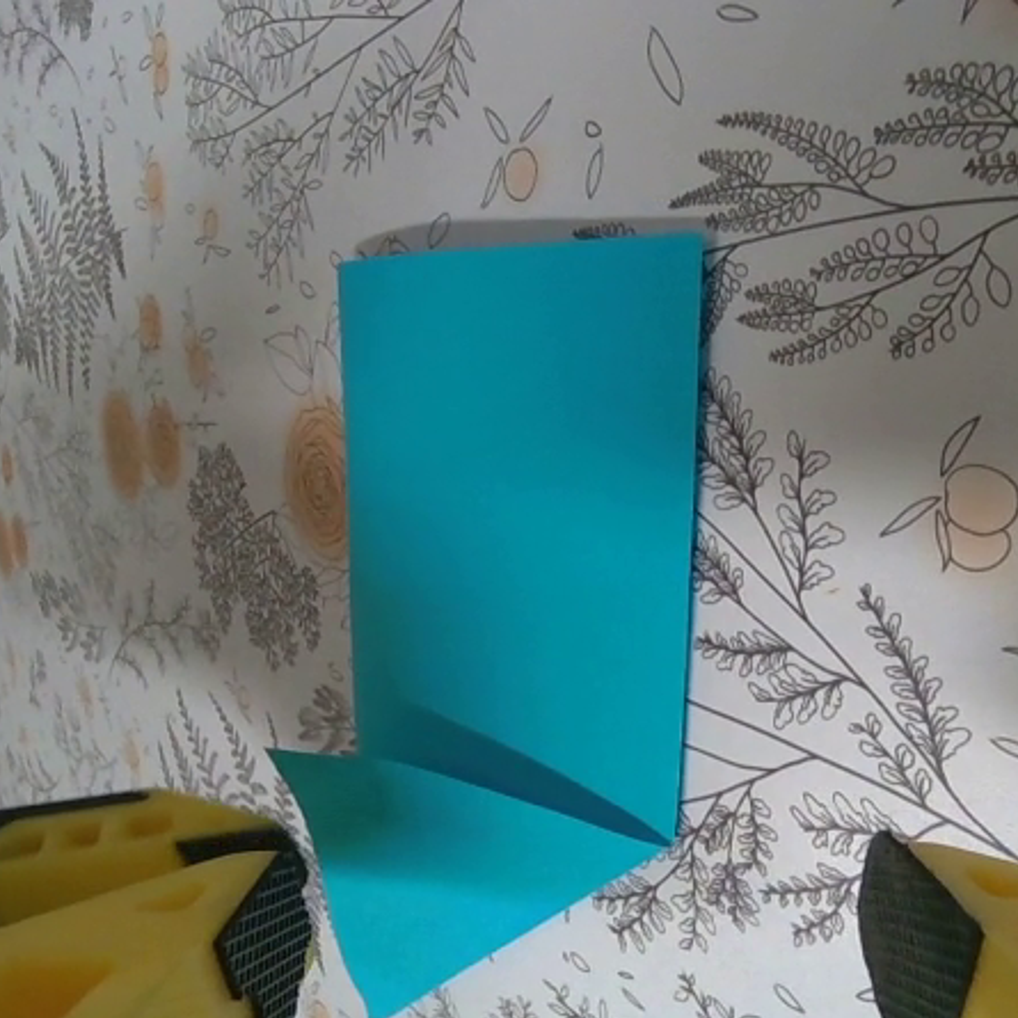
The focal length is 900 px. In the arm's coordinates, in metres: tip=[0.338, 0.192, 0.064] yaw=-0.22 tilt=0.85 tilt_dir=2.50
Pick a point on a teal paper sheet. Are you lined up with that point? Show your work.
Teal paper sheet: at (520, 378)
Where the gripper would land if lowered vertically: (844, 758)
Offset right in the picture ≈ -0.062 m
Offset up in the picture ≈ 0.058 m
Picture right, in the arm's axes = (cos(yaw), sin(yaw)) = (cos(-0.22), sin(-0.22)) = (0.976, -0.218)
Picture up, in the arm's axes = (-sin(yaw), cos(yaw)) = (0.218, 0.976)
Move = offset right × picture right + offset up × picture up = -0.062 × (0.976, -0.218) + 0.058 × (0.218, 0.976) = (-0.048, 0.070) m
Target = tip + move = (0.338, 0.192) + (-0.048, 0.070) = (0.290, 0.262) m
Length of the move = √((-0.048)² + 0.070²) = 0.085 m
Lined up (within 0.02 m)? 0.085 ≥ 0.02, so no
